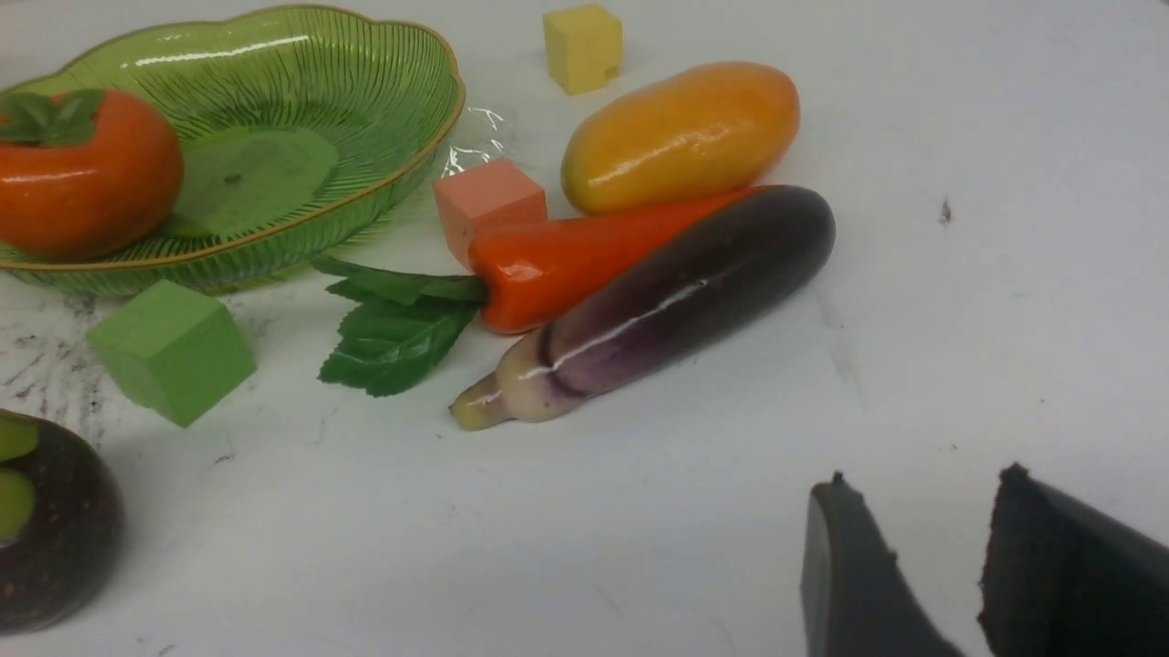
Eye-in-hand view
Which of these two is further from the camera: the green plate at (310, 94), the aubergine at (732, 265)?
The green plate.
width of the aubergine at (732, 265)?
36 mm.
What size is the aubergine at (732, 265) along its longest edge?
164 mm.
